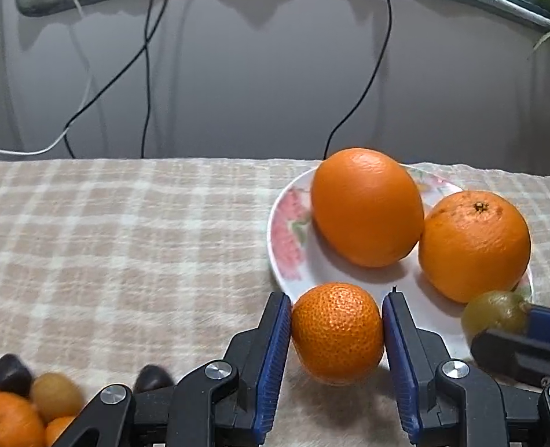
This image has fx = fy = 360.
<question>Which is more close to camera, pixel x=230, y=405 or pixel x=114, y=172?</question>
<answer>pixel x=230, y=405</answer>
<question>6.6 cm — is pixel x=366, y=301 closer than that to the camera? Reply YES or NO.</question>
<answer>NO</answer>
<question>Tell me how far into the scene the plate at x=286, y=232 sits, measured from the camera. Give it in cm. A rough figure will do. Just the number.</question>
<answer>21</answer>
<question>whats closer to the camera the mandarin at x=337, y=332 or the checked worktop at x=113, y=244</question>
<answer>mandarin</answer>
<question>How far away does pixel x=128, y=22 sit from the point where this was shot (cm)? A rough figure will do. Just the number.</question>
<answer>35</answer>
